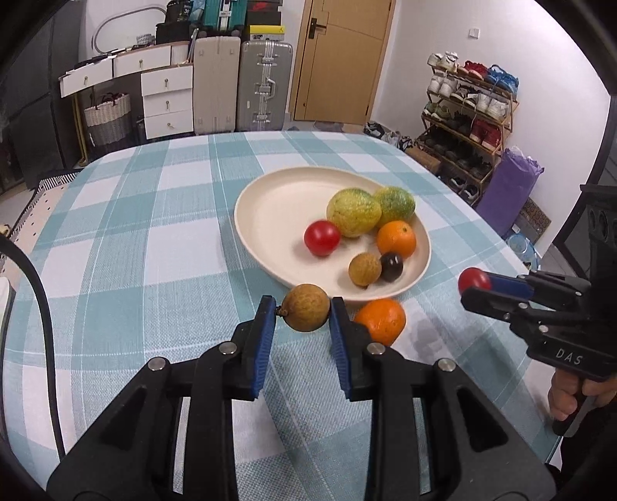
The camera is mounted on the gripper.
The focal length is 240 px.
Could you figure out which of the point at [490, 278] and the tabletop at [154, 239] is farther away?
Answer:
The tabletop at [154, 239].
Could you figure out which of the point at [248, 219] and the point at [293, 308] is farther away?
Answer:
The point at [248, 219].
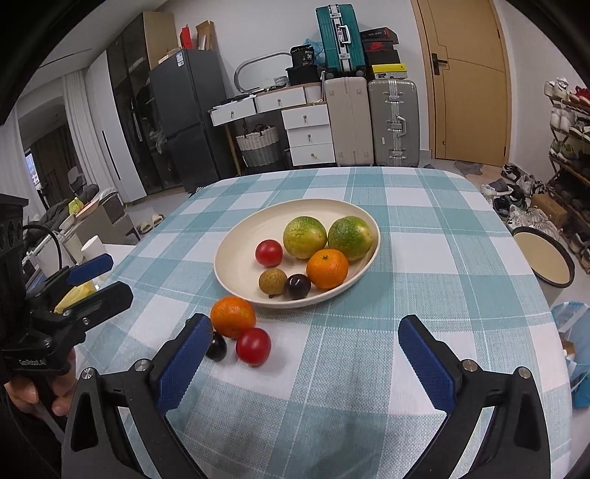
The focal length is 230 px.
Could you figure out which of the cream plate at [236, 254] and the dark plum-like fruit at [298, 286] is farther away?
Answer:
The cream plate.
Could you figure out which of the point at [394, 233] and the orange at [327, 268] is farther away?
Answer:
The point at [394, 233].
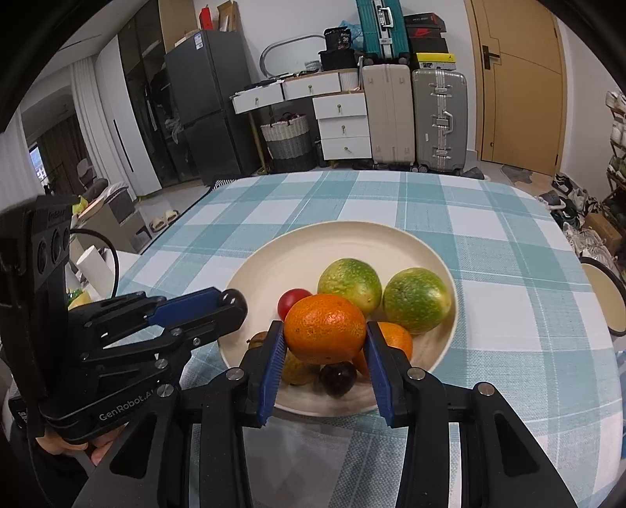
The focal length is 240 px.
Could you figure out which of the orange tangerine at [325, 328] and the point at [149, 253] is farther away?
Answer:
The point at [149, 253].
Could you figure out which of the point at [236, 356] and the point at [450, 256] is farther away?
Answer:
The point at [450, 256].
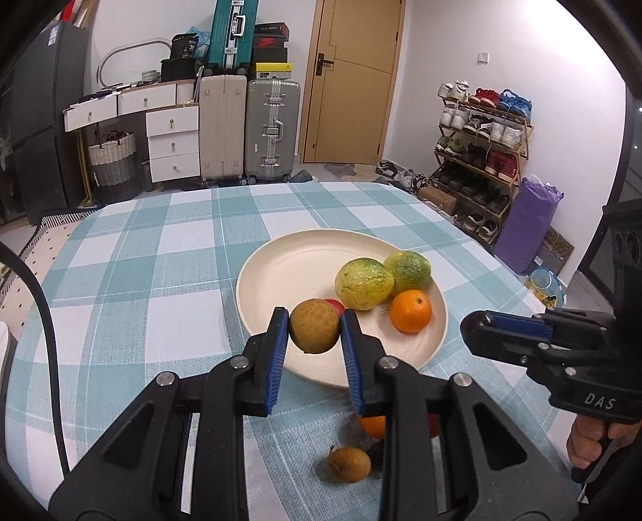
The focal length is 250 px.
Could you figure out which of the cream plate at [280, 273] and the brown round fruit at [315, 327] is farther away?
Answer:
The cream plate.
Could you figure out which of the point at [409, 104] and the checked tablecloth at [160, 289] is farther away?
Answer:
The point at [409, 104].
